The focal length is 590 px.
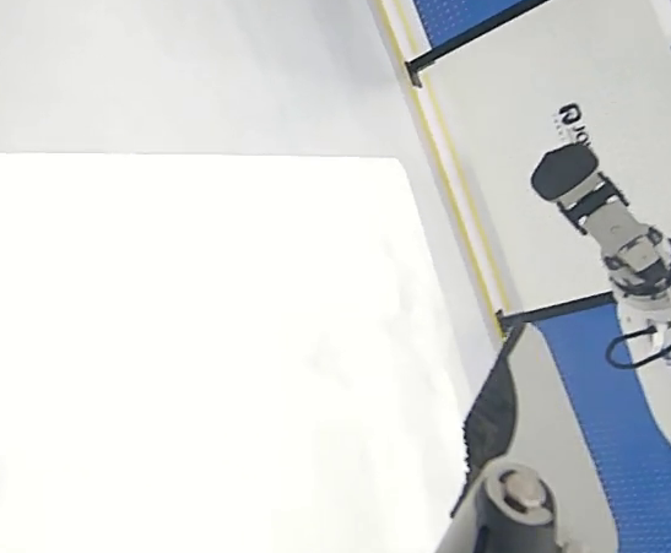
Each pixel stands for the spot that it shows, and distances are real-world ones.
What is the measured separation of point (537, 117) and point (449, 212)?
0.604 meters

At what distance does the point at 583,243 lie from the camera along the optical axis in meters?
3.111

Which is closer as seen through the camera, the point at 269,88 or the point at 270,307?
the point at 270,307

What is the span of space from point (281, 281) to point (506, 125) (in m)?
2.929

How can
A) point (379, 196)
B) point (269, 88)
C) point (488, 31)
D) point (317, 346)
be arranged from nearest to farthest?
point (317, 346) → point (379, 196) → point (269, 88) → point (488, 31)

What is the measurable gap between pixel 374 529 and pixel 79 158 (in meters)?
0.417

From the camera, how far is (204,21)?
170.4 centimetres

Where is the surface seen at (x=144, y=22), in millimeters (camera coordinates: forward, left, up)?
(1455, 481, 652)

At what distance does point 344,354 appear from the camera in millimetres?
577

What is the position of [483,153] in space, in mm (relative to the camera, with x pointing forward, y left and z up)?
(3281, -752, 631)

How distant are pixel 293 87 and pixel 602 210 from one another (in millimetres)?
1649

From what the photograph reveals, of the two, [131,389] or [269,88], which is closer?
[131,389]

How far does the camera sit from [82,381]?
30.0 cm

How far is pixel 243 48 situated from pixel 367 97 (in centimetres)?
93.1

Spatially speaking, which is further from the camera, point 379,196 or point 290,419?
point 379,196

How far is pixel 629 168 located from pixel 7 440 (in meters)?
3.150

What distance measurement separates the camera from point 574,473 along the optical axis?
0.102 metres

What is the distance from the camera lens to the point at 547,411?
112 mm

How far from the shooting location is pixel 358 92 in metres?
2.609

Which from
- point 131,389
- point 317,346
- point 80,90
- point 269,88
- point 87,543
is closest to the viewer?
point 87,543

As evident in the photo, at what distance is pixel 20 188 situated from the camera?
296mm

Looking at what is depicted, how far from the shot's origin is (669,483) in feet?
9.929

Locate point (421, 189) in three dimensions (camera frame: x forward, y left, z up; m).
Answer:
(2.936, -0.394, 0.408)
